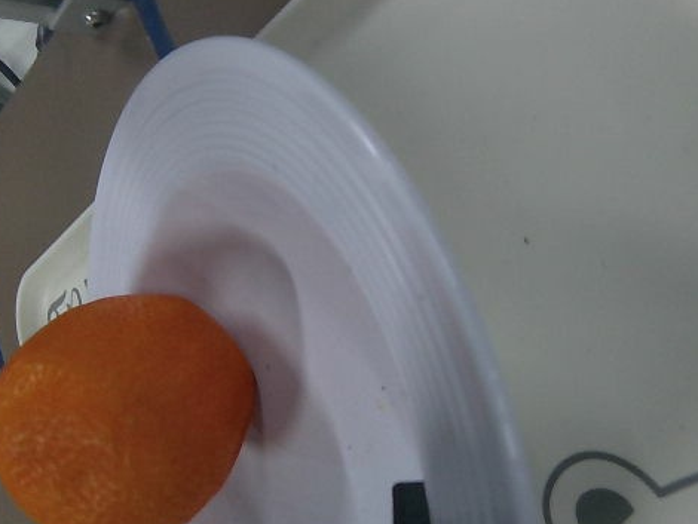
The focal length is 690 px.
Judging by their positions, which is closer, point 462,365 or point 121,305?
point 462,365

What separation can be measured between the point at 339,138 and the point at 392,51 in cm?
6.3

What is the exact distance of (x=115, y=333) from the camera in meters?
0.26

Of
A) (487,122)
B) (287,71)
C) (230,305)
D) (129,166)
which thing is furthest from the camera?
(129,166)

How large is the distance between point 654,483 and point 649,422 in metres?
0.02

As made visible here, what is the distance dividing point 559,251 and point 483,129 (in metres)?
0.04

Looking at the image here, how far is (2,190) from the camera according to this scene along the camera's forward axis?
0.39 metres

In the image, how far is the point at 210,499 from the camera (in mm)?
233

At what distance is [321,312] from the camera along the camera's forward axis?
20.0 cm

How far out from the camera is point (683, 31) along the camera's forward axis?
14.8cm

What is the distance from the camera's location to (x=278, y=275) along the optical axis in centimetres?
21.3

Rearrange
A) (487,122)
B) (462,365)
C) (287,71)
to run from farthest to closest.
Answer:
(487,122) → (287,71) → (462,365)

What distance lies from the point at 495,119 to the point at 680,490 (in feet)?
0.34

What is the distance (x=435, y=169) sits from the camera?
196 mm

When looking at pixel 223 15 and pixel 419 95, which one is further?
pixel 223 15

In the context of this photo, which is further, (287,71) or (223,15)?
(223,15)

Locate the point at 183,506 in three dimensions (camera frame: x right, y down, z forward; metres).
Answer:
(-0.053, 0.079, 0.224)

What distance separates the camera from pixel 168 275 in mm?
245

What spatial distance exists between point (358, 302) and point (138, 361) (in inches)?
3.95

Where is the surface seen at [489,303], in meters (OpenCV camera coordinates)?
(0.039, 0.012, 0.190)

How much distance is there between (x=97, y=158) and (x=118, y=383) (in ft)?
0.42

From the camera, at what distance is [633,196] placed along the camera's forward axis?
0.16 metres

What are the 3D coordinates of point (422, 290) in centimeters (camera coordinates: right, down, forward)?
(1.4, 0.6, 13.4)
